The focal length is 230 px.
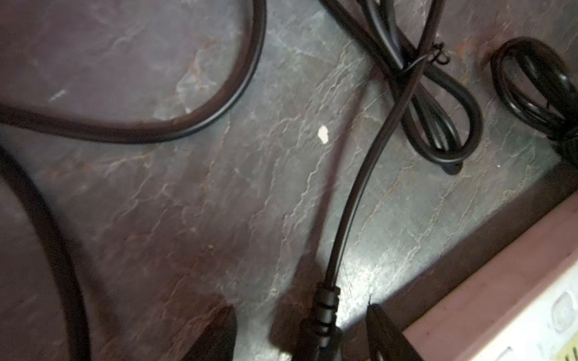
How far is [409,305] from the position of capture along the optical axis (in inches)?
4.71

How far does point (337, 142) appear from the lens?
109 mm

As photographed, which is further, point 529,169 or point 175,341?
point 529,169

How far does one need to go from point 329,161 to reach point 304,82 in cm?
3.5

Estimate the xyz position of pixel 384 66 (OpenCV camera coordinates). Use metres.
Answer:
(0.045, -0.050, 0.109)

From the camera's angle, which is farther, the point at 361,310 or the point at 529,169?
the point at 529,169

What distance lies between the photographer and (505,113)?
133 mm

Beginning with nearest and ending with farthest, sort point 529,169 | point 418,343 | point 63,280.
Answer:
point 63,280
point 418,343
point 529,169

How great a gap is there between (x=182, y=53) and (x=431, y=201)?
133 millimetres

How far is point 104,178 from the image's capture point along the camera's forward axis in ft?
0.289

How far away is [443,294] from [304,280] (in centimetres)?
8.3

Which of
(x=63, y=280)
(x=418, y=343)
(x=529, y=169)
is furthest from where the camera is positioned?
(x=529, y=169)

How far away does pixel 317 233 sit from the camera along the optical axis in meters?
0.107

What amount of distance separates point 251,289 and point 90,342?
5.5 centimetres

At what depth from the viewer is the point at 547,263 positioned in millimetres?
110

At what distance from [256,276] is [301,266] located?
20 mm

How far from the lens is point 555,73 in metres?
0.116

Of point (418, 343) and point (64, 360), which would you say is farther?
point (418, 343)

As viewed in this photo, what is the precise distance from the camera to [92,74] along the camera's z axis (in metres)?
0.087

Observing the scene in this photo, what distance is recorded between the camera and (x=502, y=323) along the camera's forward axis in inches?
3.85

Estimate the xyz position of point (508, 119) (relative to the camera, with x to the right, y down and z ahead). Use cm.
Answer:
(13.1, -3.4, 13.3)

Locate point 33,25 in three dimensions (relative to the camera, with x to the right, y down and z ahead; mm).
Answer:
(-85, -48, 83)
